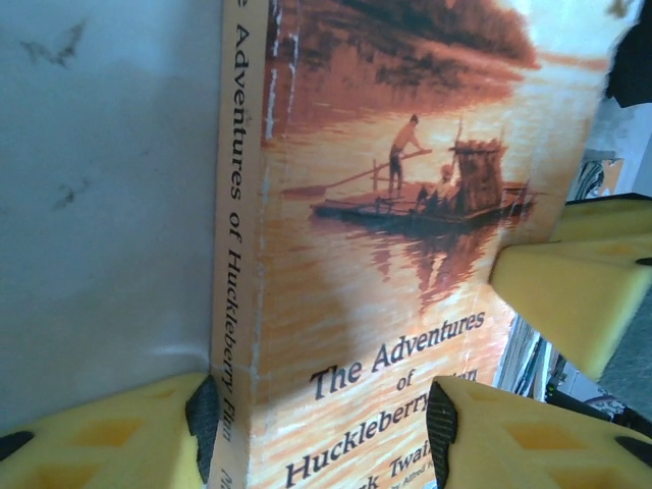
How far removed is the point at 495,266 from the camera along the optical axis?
0.131 m

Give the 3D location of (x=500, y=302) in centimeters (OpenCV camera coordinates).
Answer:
(6.5, 1.9, 14.3)

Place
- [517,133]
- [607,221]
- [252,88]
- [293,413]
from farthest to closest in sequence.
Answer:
1. [607,221]
2. [517,133]
3. [293,413]
4. [252,88]

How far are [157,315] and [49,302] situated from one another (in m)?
0.020

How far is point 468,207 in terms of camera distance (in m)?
0.110

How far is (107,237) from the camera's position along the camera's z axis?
7.0cm

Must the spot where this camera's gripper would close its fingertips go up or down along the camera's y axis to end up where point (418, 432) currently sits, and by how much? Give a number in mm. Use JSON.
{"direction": "down", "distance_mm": 28}

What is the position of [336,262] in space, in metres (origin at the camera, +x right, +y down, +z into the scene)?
(0.004, 0.003, 0.086)

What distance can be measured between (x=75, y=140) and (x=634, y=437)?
101 mm

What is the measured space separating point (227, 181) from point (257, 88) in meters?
0.019

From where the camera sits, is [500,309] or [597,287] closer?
[597,287]

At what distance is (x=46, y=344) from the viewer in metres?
0.068

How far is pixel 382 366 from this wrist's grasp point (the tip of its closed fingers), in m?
0.022

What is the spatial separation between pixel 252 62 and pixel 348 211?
0.033 meters

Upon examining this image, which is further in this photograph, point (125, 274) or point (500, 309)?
point (500, 309)

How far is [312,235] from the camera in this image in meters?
0.079

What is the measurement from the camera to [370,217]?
88mm

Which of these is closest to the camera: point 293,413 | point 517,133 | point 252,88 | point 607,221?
point 252,88

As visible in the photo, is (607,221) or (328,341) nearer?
(328,341)

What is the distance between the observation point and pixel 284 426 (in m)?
0.091

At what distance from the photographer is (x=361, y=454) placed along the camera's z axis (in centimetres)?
11.7

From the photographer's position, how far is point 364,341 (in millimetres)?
100

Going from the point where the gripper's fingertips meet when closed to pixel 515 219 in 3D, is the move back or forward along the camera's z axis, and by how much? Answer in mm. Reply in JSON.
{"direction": "forward", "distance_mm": 34}

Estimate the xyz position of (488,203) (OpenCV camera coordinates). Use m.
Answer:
(0.049, -0.013, 0.115)

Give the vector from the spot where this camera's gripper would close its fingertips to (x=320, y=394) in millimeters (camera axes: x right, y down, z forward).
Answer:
(-1, 1, 2)

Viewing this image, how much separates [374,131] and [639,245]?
92 millimetres

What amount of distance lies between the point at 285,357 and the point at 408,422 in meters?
0.066
